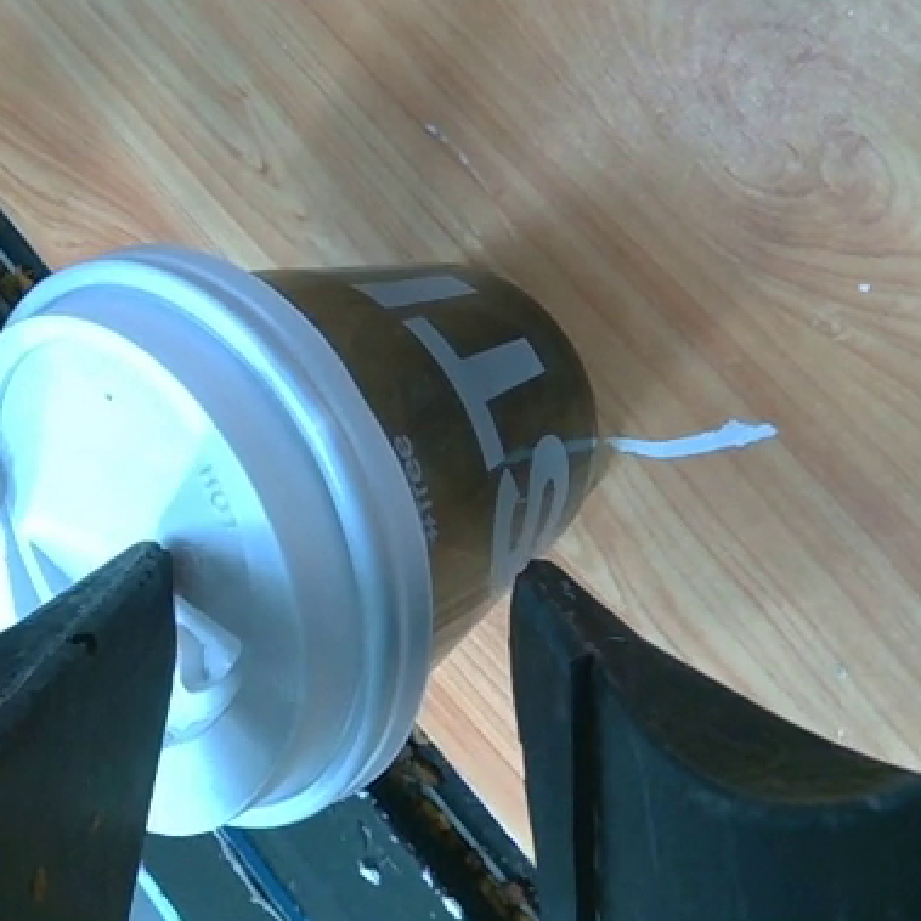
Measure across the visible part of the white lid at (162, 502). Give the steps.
Physical span ≈ 8.0 cm
Edges: (4, 331), (395, 754)
Apparent span = √((395 − 4)² + (754 − 331)²) = 576 px
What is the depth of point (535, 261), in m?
0.211
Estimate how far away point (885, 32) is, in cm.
16.2
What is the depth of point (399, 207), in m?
0.227
